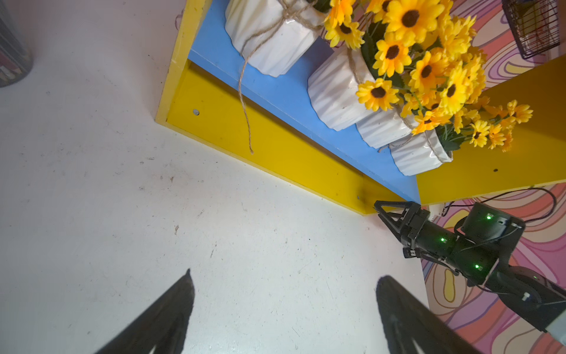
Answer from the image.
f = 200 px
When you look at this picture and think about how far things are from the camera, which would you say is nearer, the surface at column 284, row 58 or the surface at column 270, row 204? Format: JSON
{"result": "surface at column 284, row 58"}
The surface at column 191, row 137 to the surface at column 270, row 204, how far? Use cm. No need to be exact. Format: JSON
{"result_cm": 17}
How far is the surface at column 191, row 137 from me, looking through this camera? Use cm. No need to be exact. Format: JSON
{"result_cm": 30}
